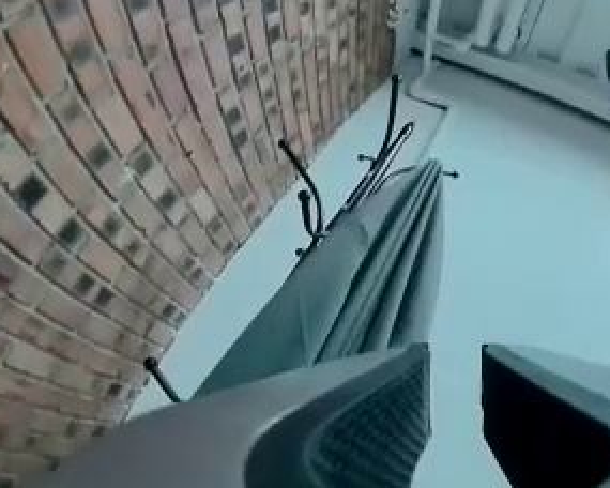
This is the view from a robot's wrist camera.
**Question:** Check which of the surface at column 225, row 78 and the surface at column 227, row 223 is farther from the camera.
(a) the surface at column 225, row 78 (b) the surface at column 227, row 223
**Answer:** (b) the surface at column 227, row 223

**Question:** Checking: how far is the surface at column 225, row 78 from the surface at column 435, row 86?
(a) 20 in (b) 43 in
**Answer:** (b) 43 in

**Question:** What's the distance to the surface at column 531, row 277 from the camera position?
(a) 33 in (b) 19 in (c) 59 in (d) 104 in
**Answer:** (a) 33 in

**Question:** From the camera's point of view, is the surface at column 512, row 9 or the surface at column 563, row 123 farther away?
(a) the surface at column 563, row 123 (b) the surface at column 512, row 9
**Answer:** (a) the surface at column 563, row 123

**Question:** Give an estimate of the distance between the surface at column 512, row 9 and the surface at column 563, row 123.
(a) 25 in (b) 48 in (c) 94 in
**Answer:** (a) 25 in

**Question:** Any idea how far the surface at column 531, row 277 is from the surface at column 454, row 80?
(a) 24 in (b) 44 in
**Answer:** (b) 44 in

**Question:** What distance is the surface at column 435, row 86 from the camera at?
(a) 28 in (b) 106 in (c) 54 in
**Answer:** (c) 54 in

**Question:** Depth reading at the surface at column 454, row 80?
(a) 25 in (b) 117 in (c) 54 in
**Answer:** (c) 54 in

